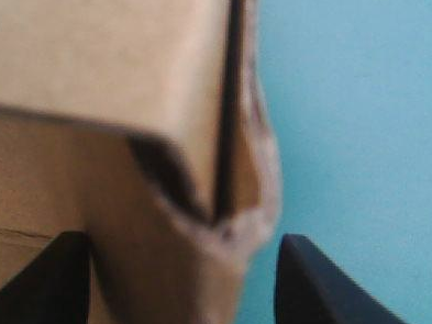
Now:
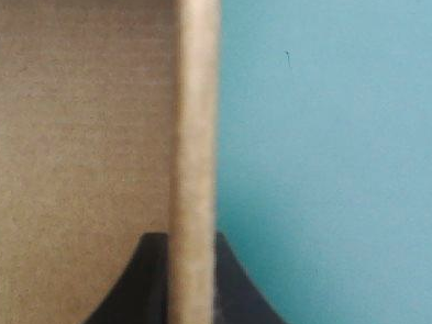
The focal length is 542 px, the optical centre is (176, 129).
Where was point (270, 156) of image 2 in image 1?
[376, 105]
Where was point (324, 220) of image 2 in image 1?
out of view
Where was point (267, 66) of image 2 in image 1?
out of view
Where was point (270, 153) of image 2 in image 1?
[377, 100]
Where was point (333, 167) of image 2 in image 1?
out of view
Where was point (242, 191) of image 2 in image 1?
[323, 157]
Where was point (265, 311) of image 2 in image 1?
on the gripper
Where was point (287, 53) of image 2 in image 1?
out of view
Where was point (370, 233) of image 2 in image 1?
out of view
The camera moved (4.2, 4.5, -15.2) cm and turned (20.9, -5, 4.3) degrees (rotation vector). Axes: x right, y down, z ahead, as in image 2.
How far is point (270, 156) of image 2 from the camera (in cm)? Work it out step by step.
In image 1: (376, 105)
Lens distortion: small
With the camera's turn undone = (376, 105) rotated by (-20.9, 5, -4.3) degrees = (449, 293)
Disparity in x = 449 - 270 = 179 px
Pixels from centre = 449 - 176 = 273 px
Depth = (focal length · move right - pixels from centre · move ahead) / disparity = (542 · 4.2 - 273 · (-15.2)) / 179 = (2276.4 - (-4149.6)) / 179 = 6426 / 179 = 35.9 cm
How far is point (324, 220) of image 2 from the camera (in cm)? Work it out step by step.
In image 1: out of view, so can't triangulate
Depth by eye ≈ 34.2 cm
